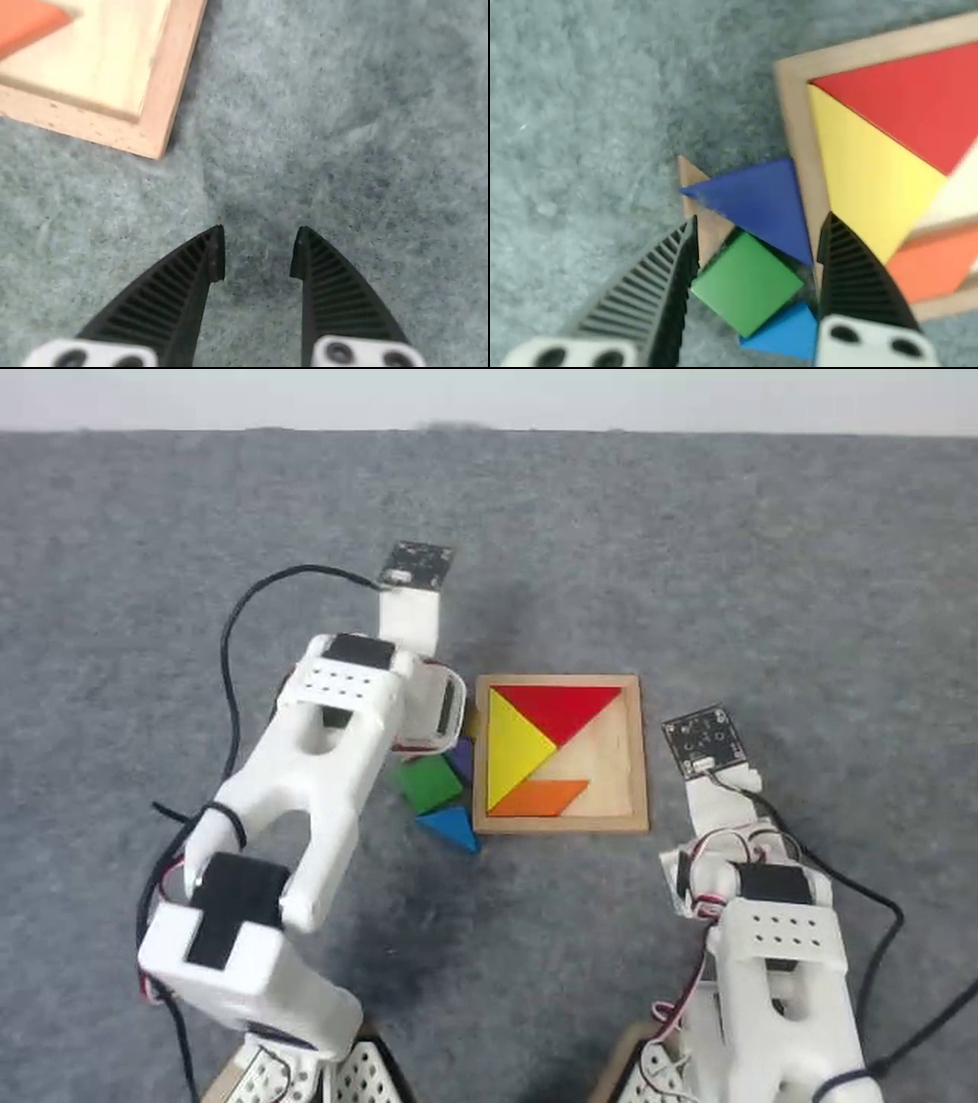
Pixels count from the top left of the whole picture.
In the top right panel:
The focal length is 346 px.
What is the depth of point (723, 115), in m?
0.145
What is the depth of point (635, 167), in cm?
14.6
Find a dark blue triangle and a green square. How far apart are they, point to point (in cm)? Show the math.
Dark blue triangle: at (758, 203), depth ≈ 14.0 cm
Green square: at (746, 283), depth ≈ 14.5 cm
Gap in the image plane ≈ 3.4 cm
Depth gap = 14.5 − 14.0 = 0.5 cm
Straight-line distance = √(gap in the image plane² + depth gap²) = √(3.4² + 0.5²) = 3.4 cm
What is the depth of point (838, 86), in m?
0.135
